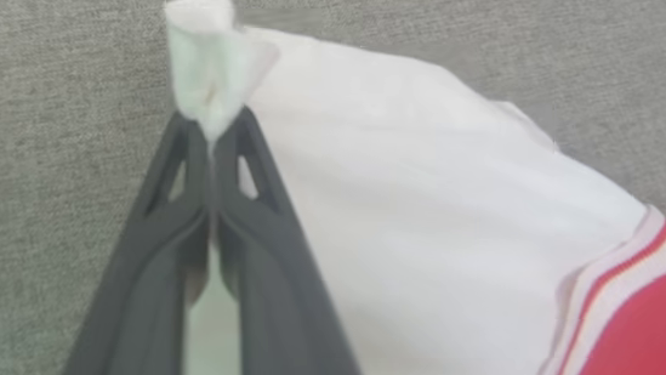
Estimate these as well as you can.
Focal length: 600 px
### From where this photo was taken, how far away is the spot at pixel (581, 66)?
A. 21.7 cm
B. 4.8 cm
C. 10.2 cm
A

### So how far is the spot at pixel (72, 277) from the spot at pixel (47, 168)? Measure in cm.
2.9 cm

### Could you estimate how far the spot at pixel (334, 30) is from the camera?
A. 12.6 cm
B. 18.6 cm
B

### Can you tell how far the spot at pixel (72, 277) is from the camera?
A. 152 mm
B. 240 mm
A

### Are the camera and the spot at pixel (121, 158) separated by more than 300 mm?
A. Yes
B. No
B

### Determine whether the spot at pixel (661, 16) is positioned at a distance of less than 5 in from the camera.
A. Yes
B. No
B

